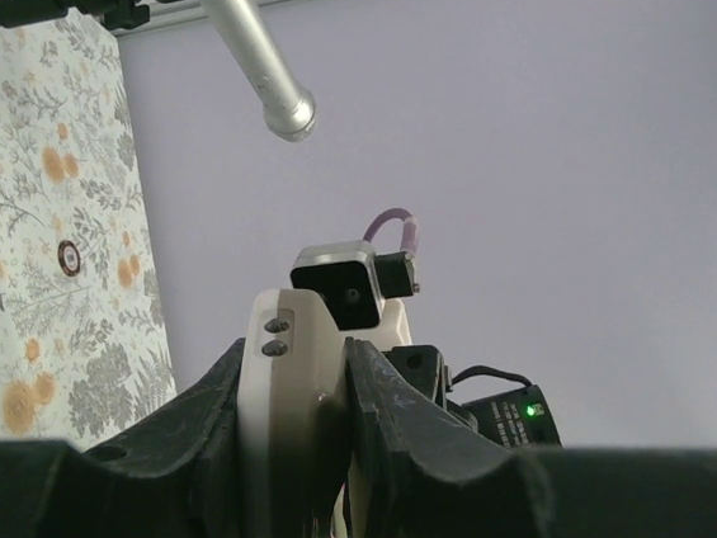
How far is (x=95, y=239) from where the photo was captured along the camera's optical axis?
636mm

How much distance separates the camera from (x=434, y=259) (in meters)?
0.839

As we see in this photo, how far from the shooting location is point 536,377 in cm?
83.9

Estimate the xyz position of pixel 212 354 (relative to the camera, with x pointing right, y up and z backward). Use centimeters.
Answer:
(-23.0, -13.4, -83.7)

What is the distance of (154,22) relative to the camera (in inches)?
32.24

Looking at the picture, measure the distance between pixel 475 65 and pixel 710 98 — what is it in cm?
34.2

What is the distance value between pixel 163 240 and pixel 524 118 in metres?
0.581

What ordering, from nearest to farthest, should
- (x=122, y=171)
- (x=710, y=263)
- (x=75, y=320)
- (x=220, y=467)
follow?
(x=220, y=467) → (x=75, y=320) → (x=122, y=171) → (x=710, y=263)

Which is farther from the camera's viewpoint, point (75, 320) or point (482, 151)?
point (482, 151)

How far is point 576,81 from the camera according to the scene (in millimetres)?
837

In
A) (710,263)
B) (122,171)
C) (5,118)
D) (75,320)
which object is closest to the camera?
(5,118)

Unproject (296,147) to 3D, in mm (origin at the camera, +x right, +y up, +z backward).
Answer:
(-97, 185, -837)

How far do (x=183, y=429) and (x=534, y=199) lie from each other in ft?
2.685

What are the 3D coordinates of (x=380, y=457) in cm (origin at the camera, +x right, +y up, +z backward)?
(0.3, -2.7, -7.9)

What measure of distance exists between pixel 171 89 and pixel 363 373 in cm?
83.7

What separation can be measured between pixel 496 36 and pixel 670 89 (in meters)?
0.265

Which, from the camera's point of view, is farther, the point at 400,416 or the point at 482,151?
the point at 482,151

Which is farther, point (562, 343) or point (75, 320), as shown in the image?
point (562, 343)

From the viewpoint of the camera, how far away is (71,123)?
62.2 centimetres

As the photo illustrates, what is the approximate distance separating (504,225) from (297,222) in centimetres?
31.2

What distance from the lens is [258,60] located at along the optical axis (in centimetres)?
39.3

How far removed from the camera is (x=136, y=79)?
0.836m

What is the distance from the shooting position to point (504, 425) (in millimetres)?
309
